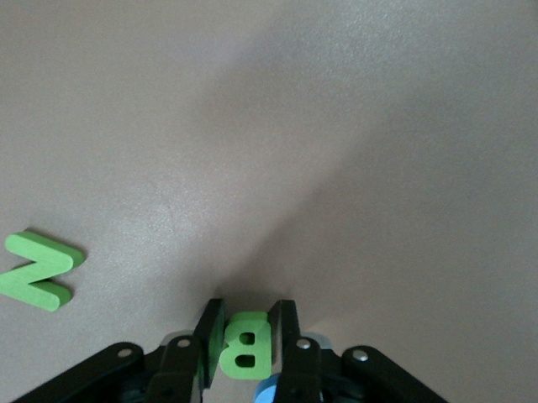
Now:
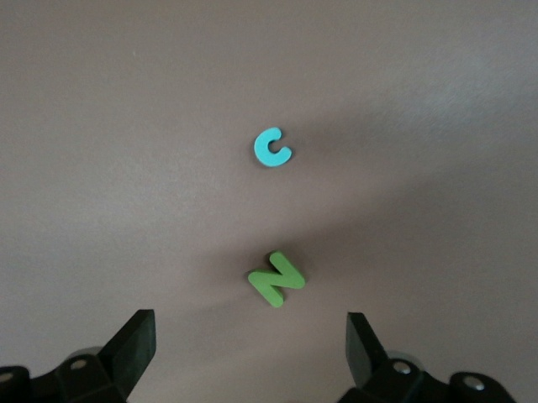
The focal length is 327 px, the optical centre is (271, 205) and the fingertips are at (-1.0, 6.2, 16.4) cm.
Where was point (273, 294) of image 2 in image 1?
[41, 295]
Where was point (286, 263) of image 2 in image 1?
[30, 243]
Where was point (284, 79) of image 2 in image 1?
out of view
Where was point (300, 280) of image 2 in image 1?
[64, 259]
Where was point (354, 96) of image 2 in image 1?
out of view
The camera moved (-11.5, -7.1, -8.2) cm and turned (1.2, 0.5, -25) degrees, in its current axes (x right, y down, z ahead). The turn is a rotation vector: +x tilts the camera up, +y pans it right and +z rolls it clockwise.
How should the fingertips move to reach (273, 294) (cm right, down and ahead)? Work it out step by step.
Match in image 1: (41, 295)
Lens distortion: small
With the camera's turn undone = (41, 295) rotated by (-1.2, -0.5, 25) degrees = (18, 195)
Parallax in x = 18 - 273 = -255 px
Pixels from centre = 18 - 271 = -253 px
Depth = (focal length * move right - pixels from centre * move ahead) / parallax = (327 * (-11.5) - (-253) * (-8.2)) / (-255) = (-3760.5 - 2074.6) / (-255) = -5835.1 / (-255) = 22.9 cm
Right of the camera = (x - centre x) * depth / focal length = (273 - 271) * 22.9 / 327 = 0.1 cm
Down from the camera = (y - centre y) * depth / focal length = (294 - 205) * 22.9 / 327 = 6.2 cm
Offset = (right, down, depth) - fingertips = (0.1, 6.2, 22.9) - (-1.0, 6.2, 16.4) = (1.1, 0.0, 6.5) cm
Between the fingers? no
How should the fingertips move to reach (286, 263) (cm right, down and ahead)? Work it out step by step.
Match in image 1: (30, 243)
Lens distortion: small
With the camera's turn undone = (30, 243) rotated by (-1.2, -0.5, 25) degrees = (31, 143)
Parallax in x = 31 - 286 = -255 px
Pixels from centre = 31 - 271 = -240 px
Depth = (focal length * move right - pixels from centre * move ahead) / parallax = (327 * (-11.5) - (-240) * (-8.2)) / (-255) = (-3760.5 - 1968) / (-255) = -5728.5 / (-255) = 22.5 cm
Right of the camera = (x - centre x) * depth / focal length = (286 - 271) * 22.5 / 327 = 1.0 cm
Down from the camera = (y - centre y) * depth / focal length = (263 - 205) * 22.5 / 327 = 4.0 cm
Offset = (right, down, depth) - fingertips = (1.0, 4.0, 22.5) - (-1.0, 6.2, 16.4) = (2.0, -2.2, 6.1) cm
Between the fingers? no
